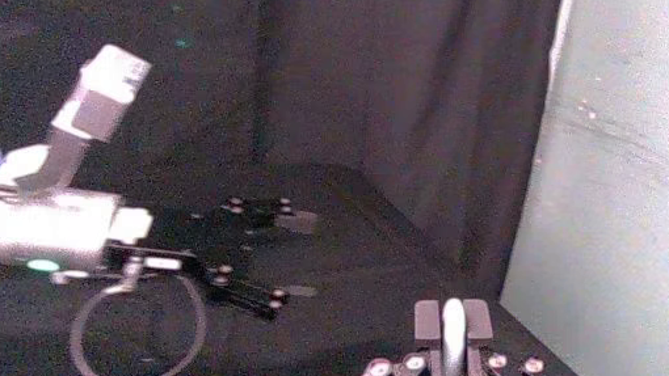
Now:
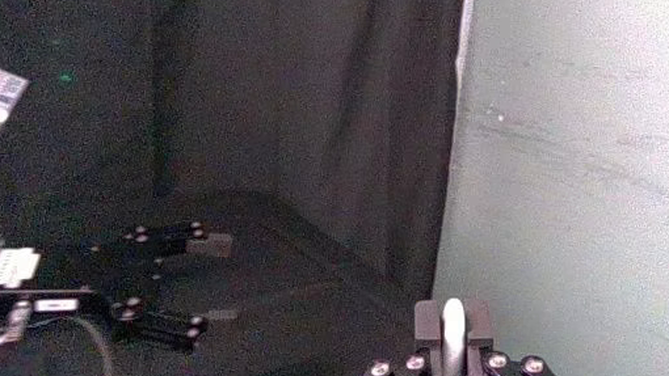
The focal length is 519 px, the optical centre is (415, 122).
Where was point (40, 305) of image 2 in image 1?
[149, 262]
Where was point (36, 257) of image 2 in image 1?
[149, 219]
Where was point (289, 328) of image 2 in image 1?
[364, 305]
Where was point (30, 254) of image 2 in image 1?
[144, 215]
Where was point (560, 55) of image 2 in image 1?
[664, 56]
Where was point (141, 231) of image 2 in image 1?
[236, 203]
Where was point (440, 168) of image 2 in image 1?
[523, 161]
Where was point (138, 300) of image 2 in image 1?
[230, 268]
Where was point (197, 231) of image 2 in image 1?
[285, 207]
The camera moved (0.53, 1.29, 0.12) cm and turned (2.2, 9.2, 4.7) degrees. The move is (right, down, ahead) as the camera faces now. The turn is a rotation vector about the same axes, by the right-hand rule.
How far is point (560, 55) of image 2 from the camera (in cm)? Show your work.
Same point in image 1: (664, 56)
Lens distortion: small
Corrected for the turn = (664, 56) rotated by (-2.2, -9.2, -4.7) degrees = (562, 64)
Disparity in y = 64 - 55 = 9 px, too small to triangulate
Depth by eye ≈ 78.0 cm
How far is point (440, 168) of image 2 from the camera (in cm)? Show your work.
Same point in image 1: (523, 161)
Lens distortion: small
Corrected for the turn = (523, 161) rotated by (-2.2, -9.2, -4.7) degrees = (442, 175)
Disparity in y = 175 - 168 = 7 px, too small to triangulate
Depth by eye ≈ 91.5 cm
